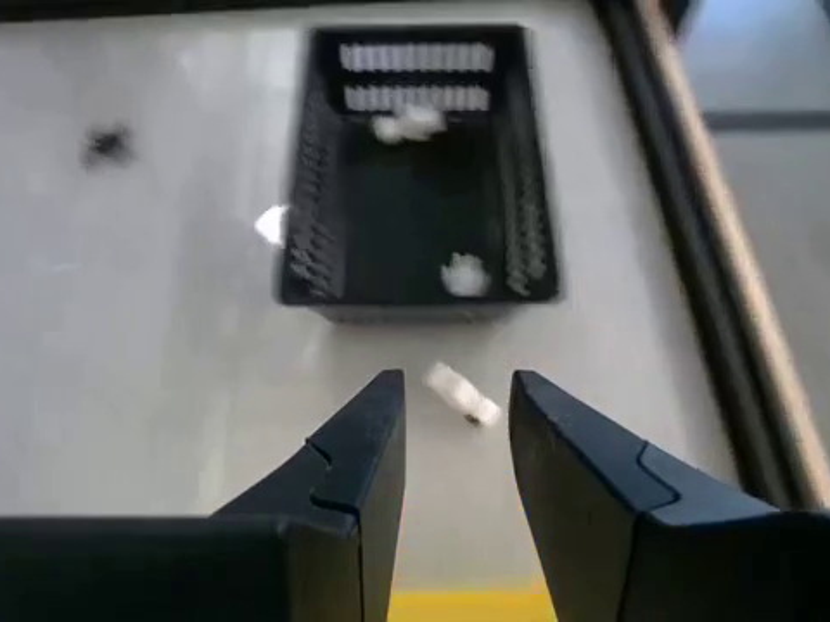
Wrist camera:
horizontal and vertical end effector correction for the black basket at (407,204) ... 1.6 centimeters left; 0.3 centimeters up
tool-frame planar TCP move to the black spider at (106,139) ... 18.8 centimeters left; 3.4 centimeters up
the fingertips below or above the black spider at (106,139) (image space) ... below
